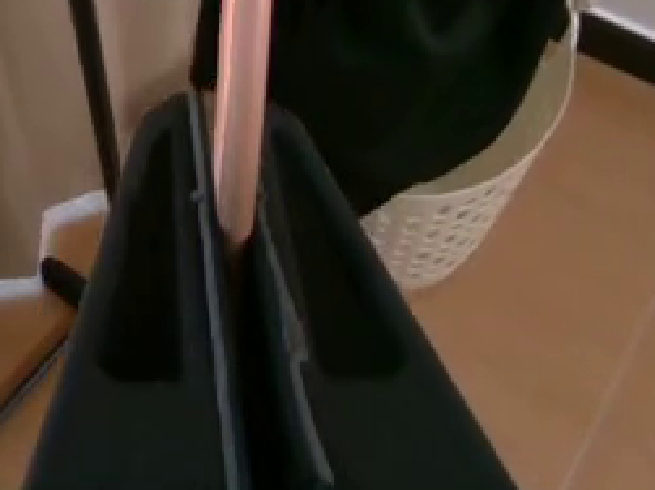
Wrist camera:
Operator: How do pixel x=76, y=110 and pixel x=562, y=217 compare, which is closer to the camera?
Robot: pixel x=76, y=110
Operator: Which object lies further away from the lens, pixel x=609, y=155 or pixel x=624, y=413?
Robot: pixel x=609, y=155
Operator: how far away is pixel x=14, y=149 from the camera in this shot
In feet, please.
Robot: 3.7 ft
Operator: Which one is closer to the lens, pixel x=643, y=269 or pixel x=82, y=97, in this image?
Robot: pixel x=82, y=97
Operator: Please compute the straight-line distance between pixel x=609, y=155 and pixel x=14, y=149. In feet, please.
Robot: 3.2 ft
